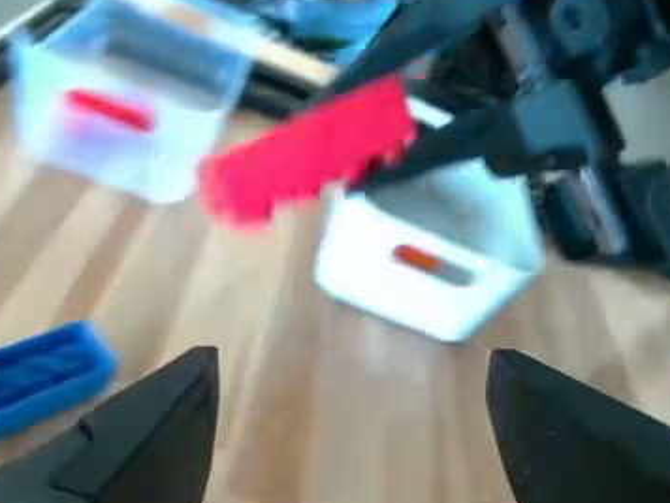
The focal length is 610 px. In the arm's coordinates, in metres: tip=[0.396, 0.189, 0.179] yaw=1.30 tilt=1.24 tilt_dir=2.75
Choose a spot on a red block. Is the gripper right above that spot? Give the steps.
Red block: at (305, 151)
Going straight down, the gripper lands: below the picture
Error right in the picture ≈ -0.006 m
Error up in the picture ≈ 0.109 m
Picture right, in the arm's axes = (cos(yaw), sin(yaw)) = (cos(1.30), sin(1.30)) = (0.267, 0.964)
Picture up, in the arm's axes = (-sin(yaw), cos(yaw)) = (-0.964, 0.267)
Move = error right * picture right + error up * picture up = -0.006 * (0.267, 0.964) + 0.109 * (-0.964, 0.267) = (-0.107, 0.023) m
Target = tip + move = (0.396, 0.189) + (-0.107, 0.023) = (0.289, 0.212) m
Distance to move = sqrt((-0.107)^2 + 0.023^2) = 0.109 m
Lined up (within 0.02 m)? 0.109 >= 0.02, so no
